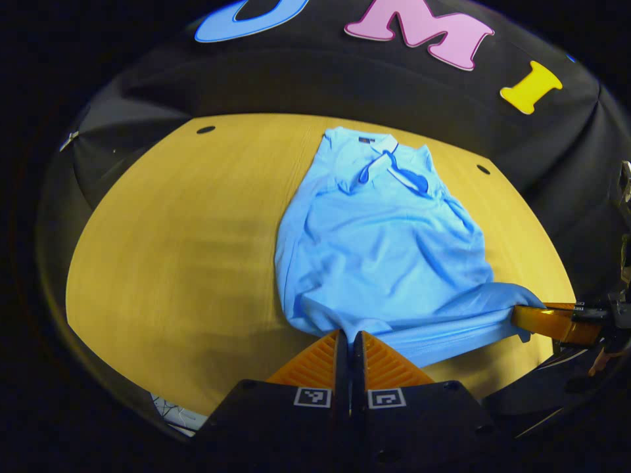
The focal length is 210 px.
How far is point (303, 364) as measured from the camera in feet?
0.295

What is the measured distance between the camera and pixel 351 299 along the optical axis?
0.206 meters

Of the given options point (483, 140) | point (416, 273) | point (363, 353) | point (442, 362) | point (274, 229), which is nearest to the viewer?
point (363, 353)

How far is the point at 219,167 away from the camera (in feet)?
1.137

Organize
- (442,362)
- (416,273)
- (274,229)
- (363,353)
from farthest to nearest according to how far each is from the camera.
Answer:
(274,229)
(416,273)
(442,362)
(363,353)

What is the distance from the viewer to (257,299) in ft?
0.679

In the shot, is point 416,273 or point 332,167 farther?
point 332,167

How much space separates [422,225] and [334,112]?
468 mm

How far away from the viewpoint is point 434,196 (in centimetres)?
32.7

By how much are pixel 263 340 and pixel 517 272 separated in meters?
0.409

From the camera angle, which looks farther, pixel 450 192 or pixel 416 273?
pixel 450 192

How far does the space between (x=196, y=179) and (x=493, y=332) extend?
48.3 centimetres

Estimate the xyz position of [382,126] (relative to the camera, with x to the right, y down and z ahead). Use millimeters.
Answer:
(185, -383, 543)

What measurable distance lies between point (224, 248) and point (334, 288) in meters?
0.141

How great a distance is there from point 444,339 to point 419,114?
633 mm

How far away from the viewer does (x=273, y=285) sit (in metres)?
0.219

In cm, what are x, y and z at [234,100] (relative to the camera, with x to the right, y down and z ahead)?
(-26.3, -44.1, 46.1)

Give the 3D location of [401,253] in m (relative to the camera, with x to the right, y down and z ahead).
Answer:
(0.108, 0.024, 0.254)

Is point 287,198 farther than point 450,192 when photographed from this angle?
No

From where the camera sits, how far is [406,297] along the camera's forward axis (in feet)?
0.691

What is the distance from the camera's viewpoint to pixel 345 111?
1.664ft

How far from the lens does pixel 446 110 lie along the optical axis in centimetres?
42.1

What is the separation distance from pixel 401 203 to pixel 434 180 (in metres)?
0.119
